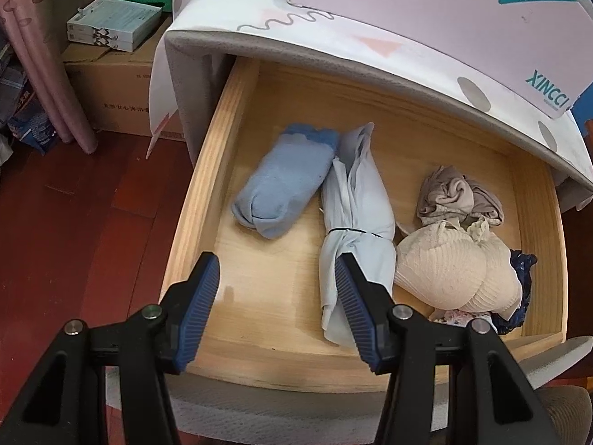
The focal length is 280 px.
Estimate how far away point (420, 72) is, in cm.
14.9
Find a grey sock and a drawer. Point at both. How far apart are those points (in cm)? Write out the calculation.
Grey sock: pixel (274, 196), depth ≈ 19.9 cm
Drawer: pixel (264, 337), depth ≈ 19.7 cm
Offset in the image plane ≈ 11.4 cm
Depth offset = 19.9 − 19.7 = 0.2 cm
Straight-line distance = √(offset in the image plane² + depth offset²) = √(11.4² + 0.2²) = 11.4 cm
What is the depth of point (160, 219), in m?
0.548
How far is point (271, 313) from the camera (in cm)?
20.7
